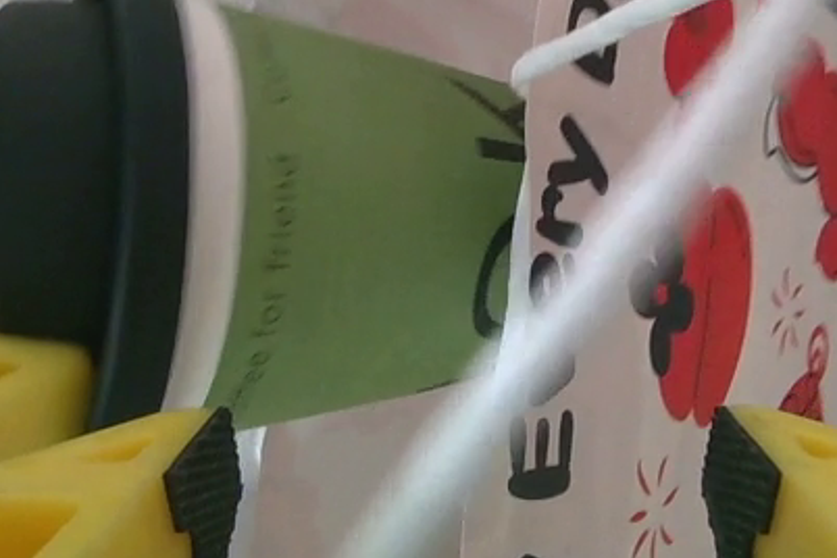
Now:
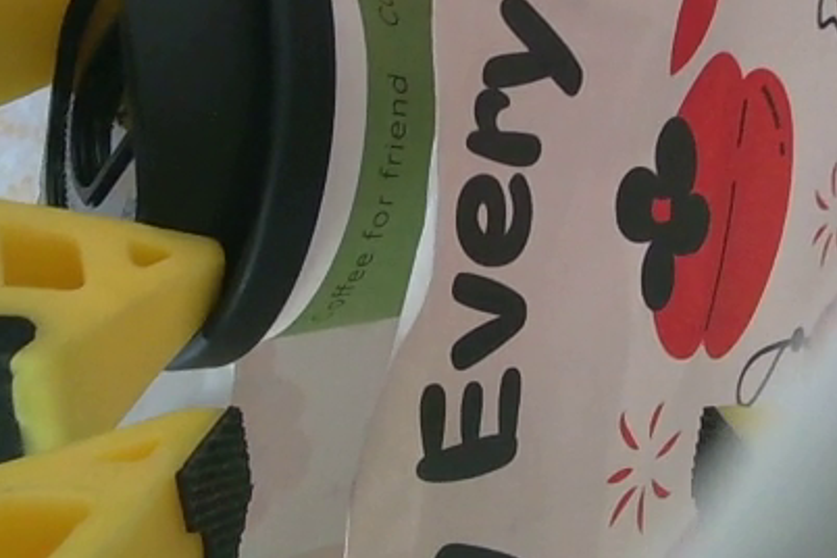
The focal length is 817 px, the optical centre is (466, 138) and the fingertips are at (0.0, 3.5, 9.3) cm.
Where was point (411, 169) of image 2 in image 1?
[462, 251]
